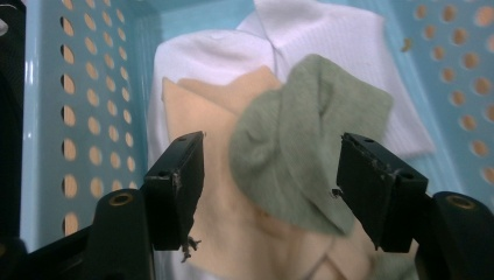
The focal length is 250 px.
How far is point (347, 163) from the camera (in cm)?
8.9
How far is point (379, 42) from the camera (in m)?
0.170
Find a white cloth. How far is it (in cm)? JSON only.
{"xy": [326, 29], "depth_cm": 17.2}
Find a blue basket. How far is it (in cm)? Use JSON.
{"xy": [70, 117], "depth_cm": 10.8}
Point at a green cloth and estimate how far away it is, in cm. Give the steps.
Pixel: (309, 140)
Endpoints: (279, 217), (334, 63)
Apparent span = √((334 − 279)² + (217 − 63)²) = 164 px
Real span ≈ 9.0 cm
Depth = focal length × real span ÷ apparent span = 250 × 9.0 ÷ 164 = 13.7 cm
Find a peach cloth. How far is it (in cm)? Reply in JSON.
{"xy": [216, 99], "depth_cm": 15.4}
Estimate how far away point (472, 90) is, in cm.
13.5
